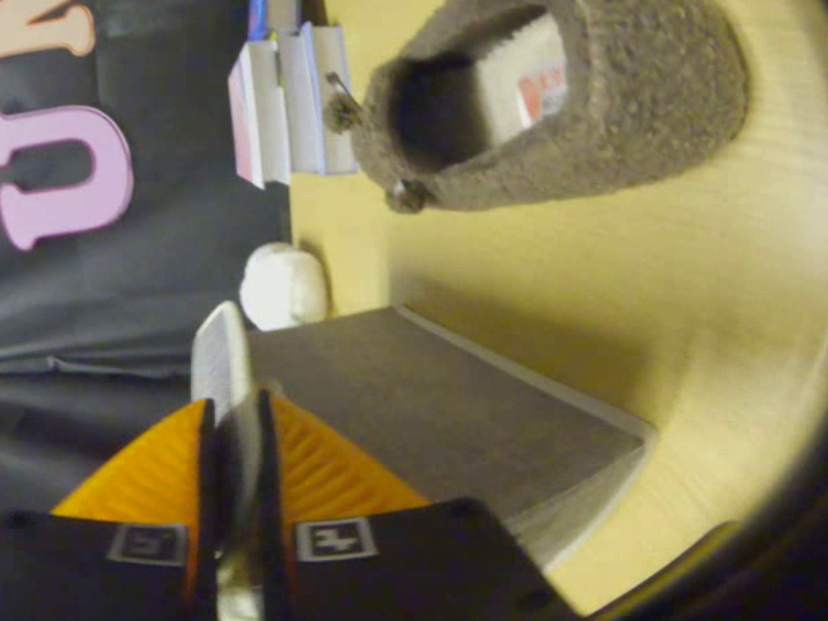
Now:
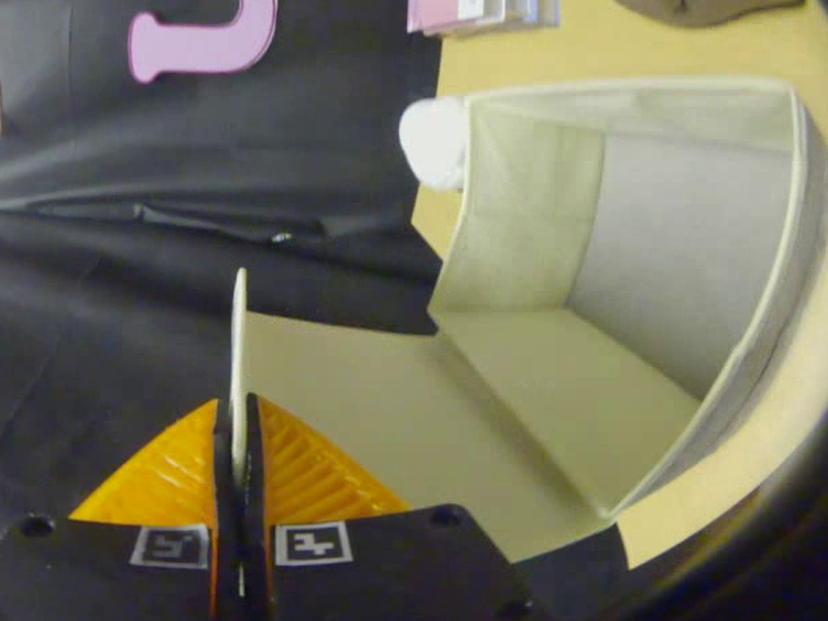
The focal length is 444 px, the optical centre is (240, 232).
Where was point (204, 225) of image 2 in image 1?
[113, 370]
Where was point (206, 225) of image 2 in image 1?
[114, 370]
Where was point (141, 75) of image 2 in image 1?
[20, 243]
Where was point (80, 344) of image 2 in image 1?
[18, 496]
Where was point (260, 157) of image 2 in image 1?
[147, 302]
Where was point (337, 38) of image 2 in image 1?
[190, 175]
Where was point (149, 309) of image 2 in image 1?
[71, 460]
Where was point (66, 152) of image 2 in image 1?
out of view
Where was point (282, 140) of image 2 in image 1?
[162, 282]
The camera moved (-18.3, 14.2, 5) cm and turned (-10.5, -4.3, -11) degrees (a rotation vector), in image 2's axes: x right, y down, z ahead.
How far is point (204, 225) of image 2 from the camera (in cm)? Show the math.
Same point in image 1: (113, 370)
Lens distortion: too large to triangulate
Depth by eye ≈ 94.6 cm
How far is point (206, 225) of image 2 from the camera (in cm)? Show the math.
Same point in image 1: (114, 370)
Lens distortion: too large to triangulate
Depth by eye ≈ 94.6 cm
